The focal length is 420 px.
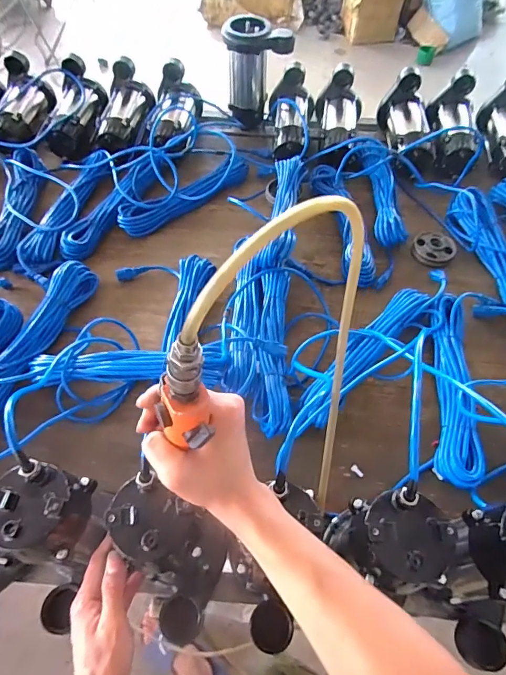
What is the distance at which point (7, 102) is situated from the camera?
1.146 m

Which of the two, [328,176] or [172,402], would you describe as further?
[328,176]

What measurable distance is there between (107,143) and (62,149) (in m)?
0.131

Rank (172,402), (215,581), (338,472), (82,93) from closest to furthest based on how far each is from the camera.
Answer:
(172,402)
(215,581)
(338,472)
(82,93)

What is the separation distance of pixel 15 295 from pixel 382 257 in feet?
2.593

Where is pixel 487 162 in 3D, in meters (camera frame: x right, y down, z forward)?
(0.625, -0.466, 1.104)

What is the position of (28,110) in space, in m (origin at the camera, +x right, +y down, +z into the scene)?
(-0.606, -0.613, 1.121)

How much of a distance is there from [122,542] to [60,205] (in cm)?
79.0

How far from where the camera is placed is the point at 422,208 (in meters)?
0.973

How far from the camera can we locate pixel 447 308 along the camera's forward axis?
0.786m

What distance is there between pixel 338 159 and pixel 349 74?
0.274 meters

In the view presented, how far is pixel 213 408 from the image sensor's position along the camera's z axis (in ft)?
1.109

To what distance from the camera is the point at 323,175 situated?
1.007 metres

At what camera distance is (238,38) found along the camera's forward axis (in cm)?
100.9

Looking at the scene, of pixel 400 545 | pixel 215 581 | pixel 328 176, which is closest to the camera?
pixel 400 545

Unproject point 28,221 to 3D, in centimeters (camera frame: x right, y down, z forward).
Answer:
(-49.2, -25.3, 90.9)

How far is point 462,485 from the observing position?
62.7 centimetres

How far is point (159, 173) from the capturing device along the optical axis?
3.258 ft

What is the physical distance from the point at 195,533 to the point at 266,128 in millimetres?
1048

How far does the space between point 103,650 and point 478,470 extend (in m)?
0.545

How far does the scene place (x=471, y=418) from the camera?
0.652 meters

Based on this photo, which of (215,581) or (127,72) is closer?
(215,581)

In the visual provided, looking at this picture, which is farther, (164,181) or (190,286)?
(164,181)
